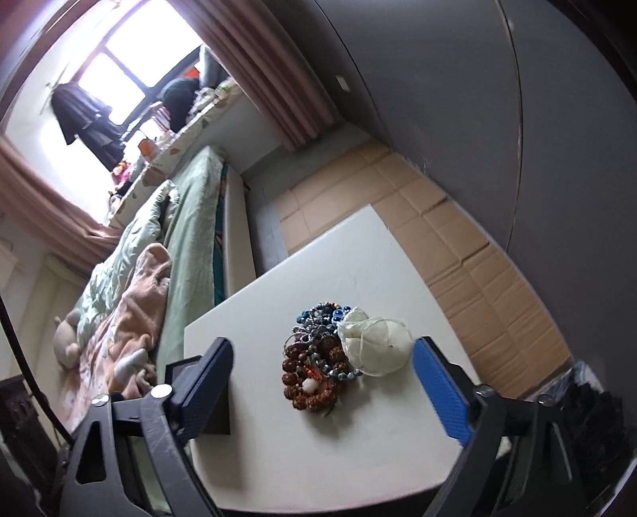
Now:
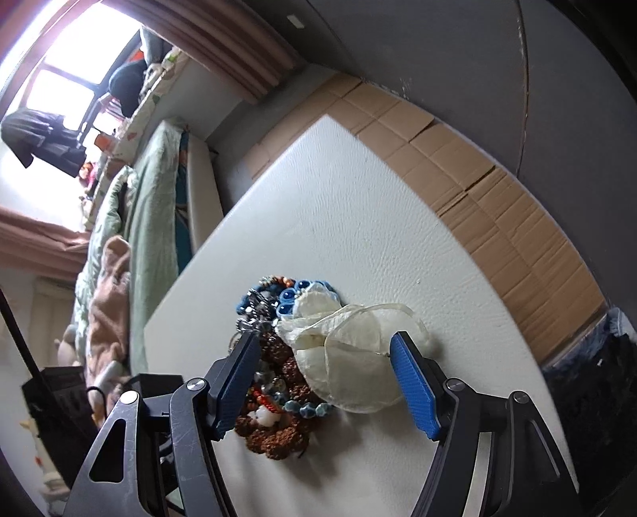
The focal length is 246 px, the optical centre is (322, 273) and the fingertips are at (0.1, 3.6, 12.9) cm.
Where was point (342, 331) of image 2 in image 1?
[370, 330]
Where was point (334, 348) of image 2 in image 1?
[364, 339]
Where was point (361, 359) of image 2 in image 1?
[377, 346]
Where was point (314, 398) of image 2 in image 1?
[347, 369]
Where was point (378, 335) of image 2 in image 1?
[387, 334]
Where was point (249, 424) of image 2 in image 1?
[297, 390]
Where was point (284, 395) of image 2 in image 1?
[328, 367]
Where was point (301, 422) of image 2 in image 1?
[337, 384]
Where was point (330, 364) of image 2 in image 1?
[362, 346]
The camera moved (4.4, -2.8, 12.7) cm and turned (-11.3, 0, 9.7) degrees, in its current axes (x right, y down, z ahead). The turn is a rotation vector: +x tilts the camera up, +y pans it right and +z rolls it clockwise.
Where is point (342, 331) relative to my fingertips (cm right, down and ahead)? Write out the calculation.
Same point in image 1: (370, 330)
Lens distortion: small
With the camera's turn undone = (370, 330) rotated by (11.3, 0, -9.7) degrees = (374, 272)
Parallax in y = 272 − 331 = -59 px
Pixels from centre = 272 − 273 = -1 px
Depth = (focal length × move down − pixels from centre × move ahead) / parallax = (246 × (-2.8) − (-1) × 12.7) / (-59) = (-688.8 − (-12.7)) / (-59) = -676.1 / (-59) = 11.5 cm
Right of the camera = (x − centre x) × depth / focal length = (342 − 322) × 11.5 / 246 = 0.9 cm
Down from the camera = (y − centre y) × depth / focal length = (331 − 273) × 11.5 / 246 = 2.7 cm
Offset = (right, down, depth) − fingertips = (0.9, 2.7, 11.5) − (0.1, 3.6, 12.9) = (0.8, -0.9, -1.4) cm
Between the fingers? maybe
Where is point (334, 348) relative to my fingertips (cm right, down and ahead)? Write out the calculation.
Same point in image 1: (364, 339)
Lens distortion: small
With the camera's turn undone = (364, 339) rotated by (11.3, 0, -9.7) degrees = (369, 282)
Parallax in y = 282 − 348 = -66 px
Pixels from centre = 282 − 273 = 9 px
Depth = (focal length × move down − pixels from centre × move ahead) / parallax = (246 × (-2.8) − 9 × 12.7) / (-66) = (-688.8 − 114.3) / (-66) = -803.1 / (-66) = 12.2 cm
Right of the camera = (x − centre x) × depth / focal length = (334 − 322) × 12.2 / 246 = 0.6 cm
Down from the camera = (y − centre y) × depth / focal length = (348 − 273) × 12.2 / 246 = 3.7 cm
Offset = (right, down, depth) − fingertips = (0.6, 3.7, 12.2) − (0.1, 3.6, 12.9) = (0.5, 0.1, -0.7) cm
Between the fingers? yes
